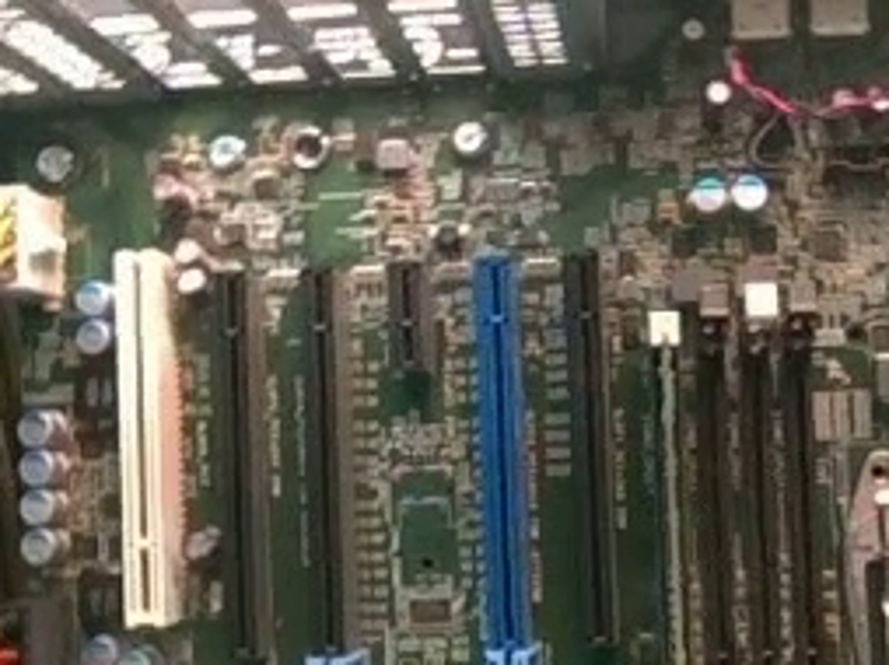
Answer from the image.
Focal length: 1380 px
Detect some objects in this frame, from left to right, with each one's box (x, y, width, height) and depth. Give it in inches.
white expansion slot: [112, 248, 74, 378], 12.4 in
black memory slot: [301, 270, 53, 381], 12.6 in
black memory slot: [564, 252, 56, 392], 12.5 in

